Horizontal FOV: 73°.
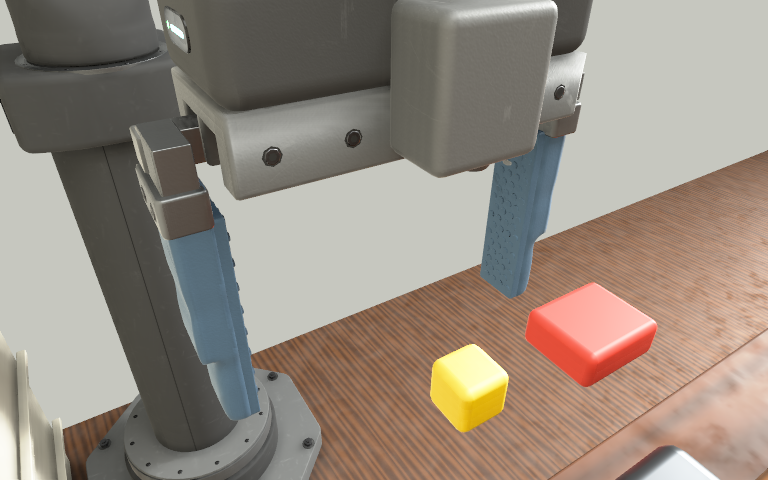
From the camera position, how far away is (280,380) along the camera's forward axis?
4.100 feet

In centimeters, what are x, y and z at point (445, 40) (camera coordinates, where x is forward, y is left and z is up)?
(10.1, -1.2, 3.9)

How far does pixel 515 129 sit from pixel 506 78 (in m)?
0.01

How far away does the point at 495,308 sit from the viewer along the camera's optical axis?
60.90 inches

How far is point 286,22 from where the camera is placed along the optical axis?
103 millimetres

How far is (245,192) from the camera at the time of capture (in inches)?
4.60

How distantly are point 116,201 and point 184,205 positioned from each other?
0.65m

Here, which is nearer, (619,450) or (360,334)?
(619,450)

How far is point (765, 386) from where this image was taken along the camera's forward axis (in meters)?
0.29

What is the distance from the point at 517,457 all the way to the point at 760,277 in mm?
1135

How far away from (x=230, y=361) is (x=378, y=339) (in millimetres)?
1302

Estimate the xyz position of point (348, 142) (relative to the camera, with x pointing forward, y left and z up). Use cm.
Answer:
(12.5, 0.9, 2.3)

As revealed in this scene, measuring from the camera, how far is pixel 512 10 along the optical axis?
0.349ft

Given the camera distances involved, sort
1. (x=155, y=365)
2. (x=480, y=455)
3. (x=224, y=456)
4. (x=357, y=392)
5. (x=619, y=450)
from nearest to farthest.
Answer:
(x=619, y=450) → (x=155, y=365) → (x=224, y=456) → (x=480, y=455) → (x=357, y=392)

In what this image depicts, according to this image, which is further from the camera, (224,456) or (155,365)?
(224,456)

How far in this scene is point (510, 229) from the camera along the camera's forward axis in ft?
0.69

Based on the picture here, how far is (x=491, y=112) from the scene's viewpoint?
0.12 metres

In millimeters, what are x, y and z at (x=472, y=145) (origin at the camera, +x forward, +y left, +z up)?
(117, -20, 21)

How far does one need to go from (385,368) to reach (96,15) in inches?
40.03

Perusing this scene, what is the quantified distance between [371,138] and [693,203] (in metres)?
2.34

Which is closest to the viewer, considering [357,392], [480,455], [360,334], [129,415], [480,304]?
[129,415]

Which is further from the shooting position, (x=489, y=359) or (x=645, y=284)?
(x=645, y=284)

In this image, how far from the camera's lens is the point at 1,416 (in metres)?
0.76
